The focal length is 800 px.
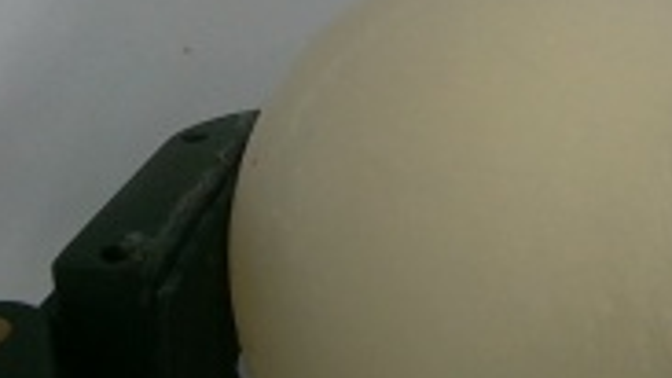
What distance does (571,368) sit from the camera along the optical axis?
68 millimetres

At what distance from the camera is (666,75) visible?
0.225ft

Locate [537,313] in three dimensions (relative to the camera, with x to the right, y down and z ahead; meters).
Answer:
(0.017, 0.011, 0.068)

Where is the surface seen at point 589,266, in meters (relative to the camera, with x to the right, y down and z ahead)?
(0.022, 0.007, 0.067)

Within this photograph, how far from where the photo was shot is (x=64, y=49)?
0.121 m

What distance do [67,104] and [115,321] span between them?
59mm

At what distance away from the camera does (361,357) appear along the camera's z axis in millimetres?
73

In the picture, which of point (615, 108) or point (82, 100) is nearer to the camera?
point (615, 108)

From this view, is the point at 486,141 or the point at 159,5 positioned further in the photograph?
the point at 159,5

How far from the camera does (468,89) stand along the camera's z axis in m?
0.071

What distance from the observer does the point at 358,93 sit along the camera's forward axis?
2.96 inches

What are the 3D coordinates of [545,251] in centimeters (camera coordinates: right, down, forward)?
(1.8, 0.5, 6.8)

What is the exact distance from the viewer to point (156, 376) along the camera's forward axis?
0.071m

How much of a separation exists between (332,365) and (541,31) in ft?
0.118

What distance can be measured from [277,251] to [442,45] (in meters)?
0.025

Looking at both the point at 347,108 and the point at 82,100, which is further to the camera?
the point at 82,100

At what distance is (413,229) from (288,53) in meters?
0.053

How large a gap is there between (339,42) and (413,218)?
19mm

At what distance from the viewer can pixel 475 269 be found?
0.227ft

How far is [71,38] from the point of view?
0.398ft
